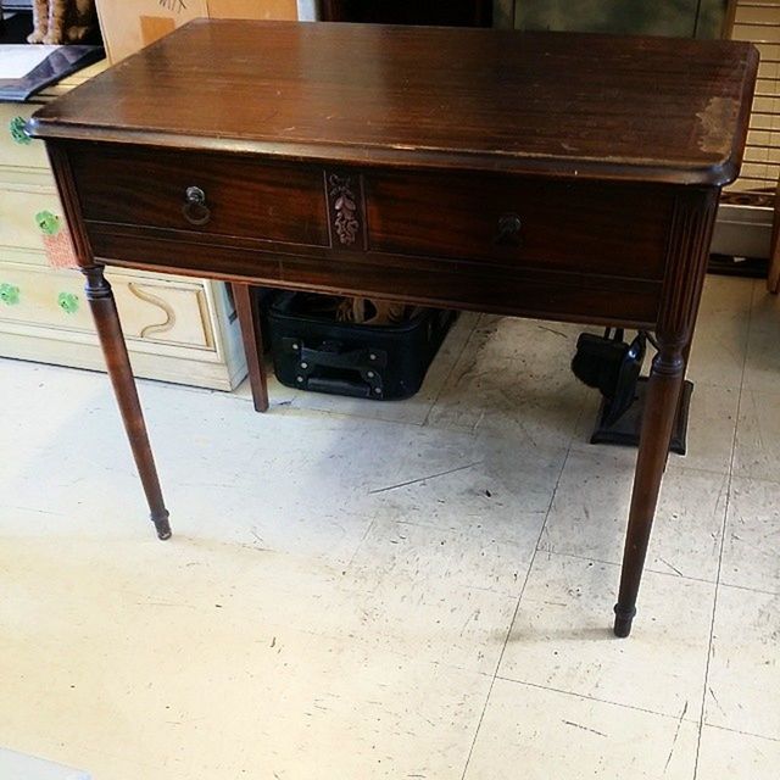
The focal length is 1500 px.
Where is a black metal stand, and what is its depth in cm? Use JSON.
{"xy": [635, 418], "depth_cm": 276.1}
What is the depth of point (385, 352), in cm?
283.1
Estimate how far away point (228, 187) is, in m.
2.077
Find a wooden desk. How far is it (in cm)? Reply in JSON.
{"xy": [416, 182], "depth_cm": 198.4}
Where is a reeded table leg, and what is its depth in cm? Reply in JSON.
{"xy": [648, 477], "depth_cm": 214.1}
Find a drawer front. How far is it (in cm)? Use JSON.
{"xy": [521, 221], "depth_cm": 197.8}
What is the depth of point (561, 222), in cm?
196.6
